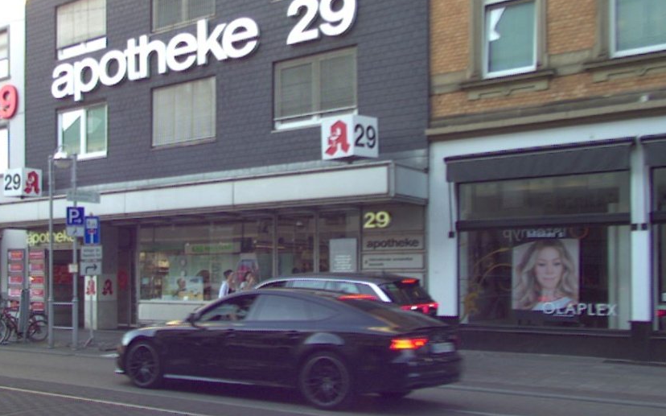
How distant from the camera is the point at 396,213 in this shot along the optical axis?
1755 cm

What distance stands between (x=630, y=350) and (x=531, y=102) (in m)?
4.74

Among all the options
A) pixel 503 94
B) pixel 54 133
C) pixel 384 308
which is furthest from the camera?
pixel 54 133

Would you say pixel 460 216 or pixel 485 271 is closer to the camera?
pixel 460 216

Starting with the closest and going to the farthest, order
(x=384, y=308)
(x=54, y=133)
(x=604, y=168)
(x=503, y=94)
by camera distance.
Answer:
(x=384, y=308) < (x=604, y=168) < (x=503, y=94) < (x=54, y=133)

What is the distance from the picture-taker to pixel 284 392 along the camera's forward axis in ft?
31.7

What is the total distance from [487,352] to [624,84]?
7.92 meters

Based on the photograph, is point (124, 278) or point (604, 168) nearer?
point (604, 168)

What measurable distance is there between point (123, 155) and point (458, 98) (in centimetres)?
936

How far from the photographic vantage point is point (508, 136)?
54.4ft

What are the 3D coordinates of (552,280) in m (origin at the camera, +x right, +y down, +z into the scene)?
(4.07, 1.38, 16.49)

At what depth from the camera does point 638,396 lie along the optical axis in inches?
460

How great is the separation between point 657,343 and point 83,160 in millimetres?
15178

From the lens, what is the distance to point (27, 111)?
23.9 metres

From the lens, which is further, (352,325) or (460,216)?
(460,216)

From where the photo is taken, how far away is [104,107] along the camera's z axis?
22273 mm

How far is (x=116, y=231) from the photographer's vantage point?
896 inches

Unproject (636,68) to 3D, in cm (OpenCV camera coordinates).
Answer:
(512, -232, 1559)

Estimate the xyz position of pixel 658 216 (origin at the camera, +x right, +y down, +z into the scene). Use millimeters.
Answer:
(5440, 181, 15275)

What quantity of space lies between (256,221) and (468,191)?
5.01 m

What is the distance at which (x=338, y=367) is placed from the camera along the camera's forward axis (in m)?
9.29

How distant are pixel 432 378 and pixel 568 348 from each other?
7.67 m

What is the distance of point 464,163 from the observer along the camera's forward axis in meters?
16.8
